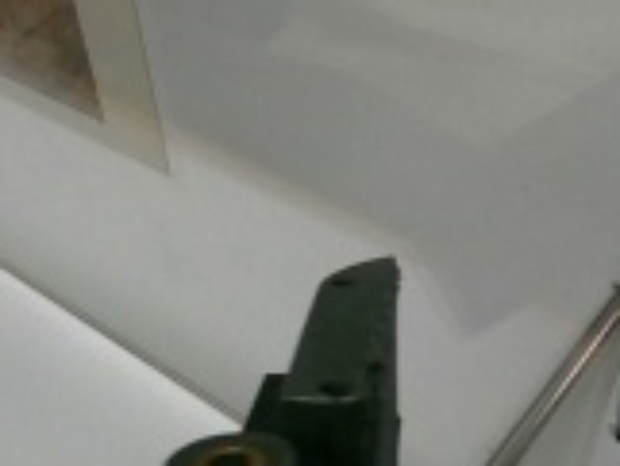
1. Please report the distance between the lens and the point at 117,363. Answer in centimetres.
17.5 cm
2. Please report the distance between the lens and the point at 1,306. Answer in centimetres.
19.0 cm
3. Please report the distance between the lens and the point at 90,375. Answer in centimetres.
17.4 cm
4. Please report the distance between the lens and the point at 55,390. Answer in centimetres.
17.3 cm
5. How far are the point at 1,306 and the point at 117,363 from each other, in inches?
1.3 in
